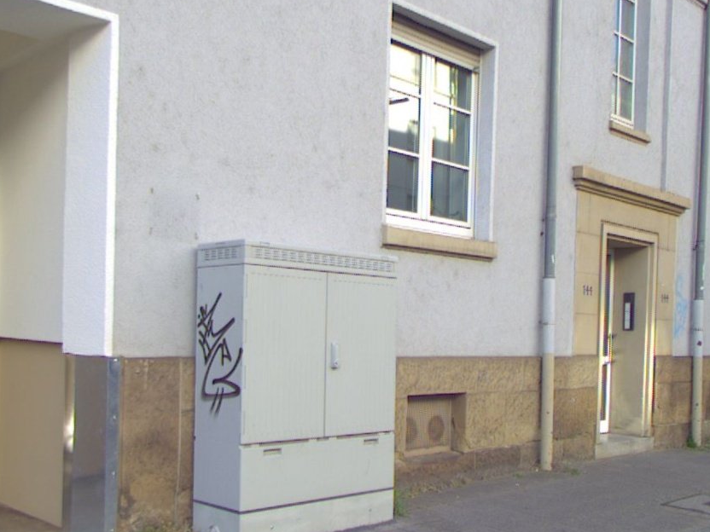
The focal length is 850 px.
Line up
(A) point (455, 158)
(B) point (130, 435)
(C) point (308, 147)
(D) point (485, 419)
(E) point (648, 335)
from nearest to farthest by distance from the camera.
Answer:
(B) point (130, 435) < (C) point (308, 147) < (D) point (485, 419) < (A) point (455, 158) < (E) point (648, 335)

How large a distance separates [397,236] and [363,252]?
3.38 feet

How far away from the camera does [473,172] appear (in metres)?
8.00

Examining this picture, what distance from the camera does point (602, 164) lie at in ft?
29.8

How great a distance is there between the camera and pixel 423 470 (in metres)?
7.02

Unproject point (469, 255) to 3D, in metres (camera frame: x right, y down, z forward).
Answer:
(1.02, -0.08, 7.61)

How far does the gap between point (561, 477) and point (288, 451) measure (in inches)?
137

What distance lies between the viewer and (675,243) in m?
10.6

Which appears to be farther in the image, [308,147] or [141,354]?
[308,147]

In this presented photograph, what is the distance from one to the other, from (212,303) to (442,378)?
102 inches

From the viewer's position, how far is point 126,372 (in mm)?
5065

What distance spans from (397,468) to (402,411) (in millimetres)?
449

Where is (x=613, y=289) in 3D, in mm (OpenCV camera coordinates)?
(3142, 291, 10458)

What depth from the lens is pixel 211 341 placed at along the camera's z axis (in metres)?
5.33

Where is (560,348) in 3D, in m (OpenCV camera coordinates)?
(2.09, 0.81, 8.70)

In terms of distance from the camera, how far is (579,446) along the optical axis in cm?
882

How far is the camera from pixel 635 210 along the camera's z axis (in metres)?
9.81

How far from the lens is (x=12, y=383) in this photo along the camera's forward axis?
6.09m

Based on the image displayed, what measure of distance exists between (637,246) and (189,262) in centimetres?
658

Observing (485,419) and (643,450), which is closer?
(485,419)

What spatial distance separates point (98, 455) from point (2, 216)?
2103mm

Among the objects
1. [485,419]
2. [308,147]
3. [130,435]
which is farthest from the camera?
[485,419]

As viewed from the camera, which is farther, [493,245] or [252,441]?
[493,245]
